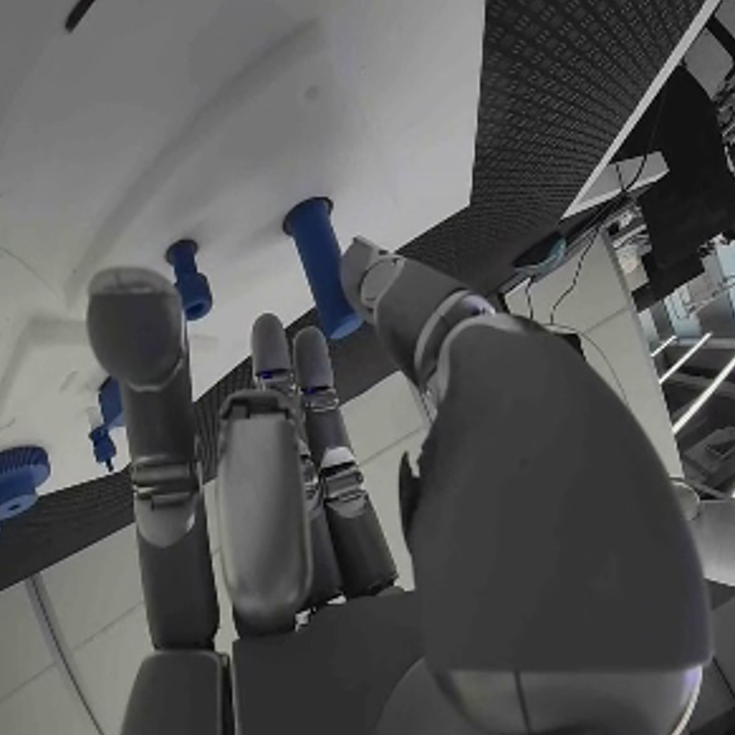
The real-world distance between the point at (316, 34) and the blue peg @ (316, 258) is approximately 6.4 centimetres.
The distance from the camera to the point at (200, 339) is 18.6 centimetres.
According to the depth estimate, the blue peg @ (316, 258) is 12.6 centimetres from the camera.
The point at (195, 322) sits 16.5 centimetres from the camera.
